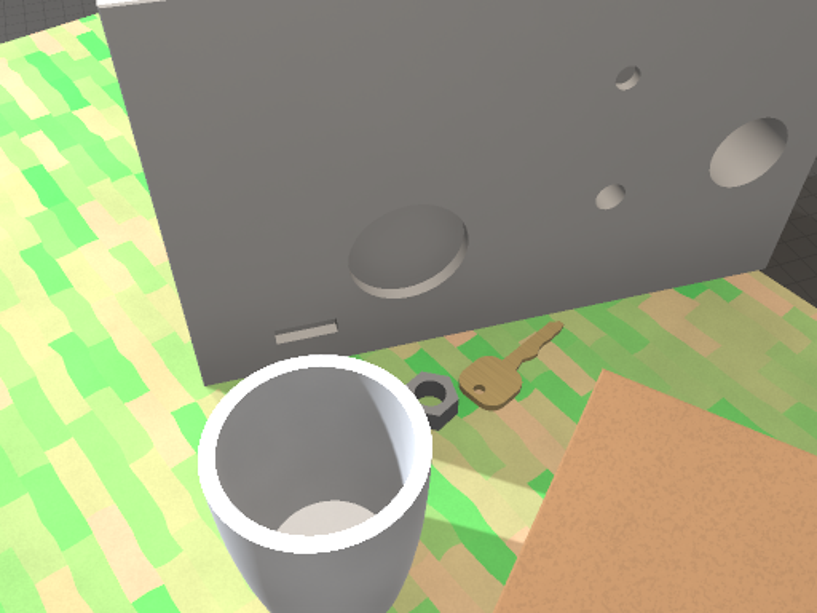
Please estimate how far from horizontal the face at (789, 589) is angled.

approximately 23°

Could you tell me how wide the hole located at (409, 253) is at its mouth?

approximately 1.5 in

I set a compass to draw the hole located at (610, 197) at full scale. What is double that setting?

approximately 0.4 in

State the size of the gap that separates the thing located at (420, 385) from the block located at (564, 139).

approximately 0.7 in

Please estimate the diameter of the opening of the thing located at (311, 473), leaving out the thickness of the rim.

approximately 1.8 in

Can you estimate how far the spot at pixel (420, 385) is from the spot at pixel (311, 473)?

approximately 2.0 in

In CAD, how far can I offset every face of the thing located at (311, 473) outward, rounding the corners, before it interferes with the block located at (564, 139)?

approximately 1.8 in

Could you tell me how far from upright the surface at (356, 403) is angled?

approximately 2°

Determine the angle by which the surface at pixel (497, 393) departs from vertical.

approximately 89°

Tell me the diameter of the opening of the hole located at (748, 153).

approximately 1.1 in

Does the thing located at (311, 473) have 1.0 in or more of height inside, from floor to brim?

yep

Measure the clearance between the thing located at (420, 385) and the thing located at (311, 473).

approximately 1.2 in

